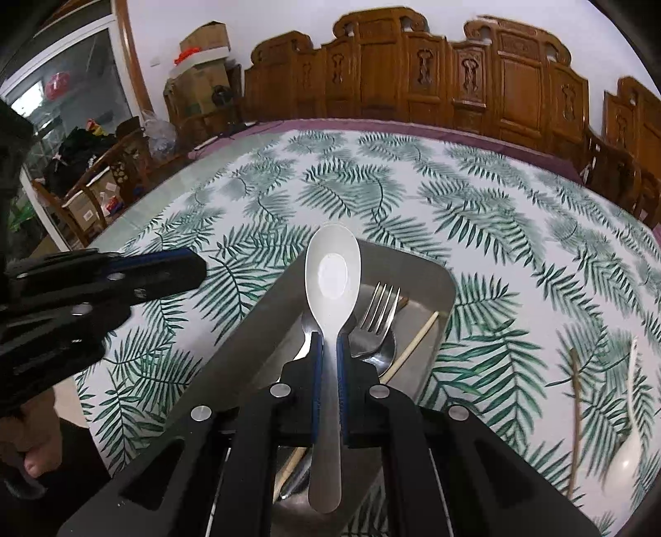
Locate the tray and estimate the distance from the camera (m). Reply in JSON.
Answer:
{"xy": [265, 306], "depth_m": 0.182}

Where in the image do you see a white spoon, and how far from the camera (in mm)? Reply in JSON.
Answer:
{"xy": [333, 273], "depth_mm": 149}

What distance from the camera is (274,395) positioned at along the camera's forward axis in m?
0.08

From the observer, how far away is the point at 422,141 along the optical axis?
50.6 centimetres

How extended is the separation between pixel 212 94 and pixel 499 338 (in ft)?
6.65

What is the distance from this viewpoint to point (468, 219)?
0.29m

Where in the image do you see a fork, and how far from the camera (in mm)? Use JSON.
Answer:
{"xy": [378, 306], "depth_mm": 203}

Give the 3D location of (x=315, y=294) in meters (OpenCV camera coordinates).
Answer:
(-0.007, 0.009, 0.145)

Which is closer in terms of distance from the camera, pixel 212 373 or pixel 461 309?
pixel 212 373

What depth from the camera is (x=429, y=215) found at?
0.30 meters

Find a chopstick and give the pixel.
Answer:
[574, 413]

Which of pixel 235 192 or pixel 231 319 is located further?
pixel 235 192

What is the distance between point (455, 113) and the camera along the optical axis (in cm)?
87.6

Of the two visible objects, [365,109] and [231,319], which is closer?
[231,319]

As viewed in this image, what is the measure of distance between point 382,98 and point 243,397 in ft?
4.47

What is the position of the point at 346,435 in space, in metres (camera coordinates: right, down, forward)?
(0.005, 0.048, 0.067)

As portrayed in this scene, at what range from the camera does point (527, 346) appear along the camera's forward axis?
0.545 ft

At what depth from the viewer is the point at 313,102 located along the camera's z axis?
4.100 ft

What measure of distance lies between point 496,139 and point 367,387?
1226mm

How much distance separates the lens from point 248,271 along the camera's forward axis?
28.3cm
